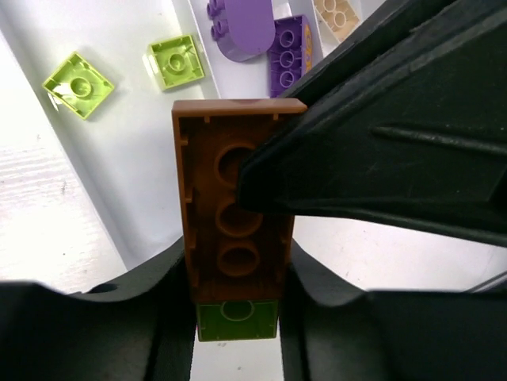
Does `assert z(the lime green lego located at [76, 83]) <= z(the orange-brown lego located at [236, 248])` pass, with z the distance along the camera's optical axis? -> no
If the gripper sweeps from the far left of the camera view to the far right, does it pass the lime green lego located at [76, 83] after or before passing its current position? -> before
Trimming the image from the bottom edge upward, which of the lime green lego located at [76, 83] or the orange-brown lego located at [236, 248] stays visible longer? -> the lime green lego
Suppose the lime green lego located at [76, 83] gets nudged to the right in the picture; would it end up more centred? -> yes
Starting at the camera, which would the arm touch after the longer straight move, the orange-brown lego located at [236, 248] or the purple brick located at [243, 23]? -> the purple brick
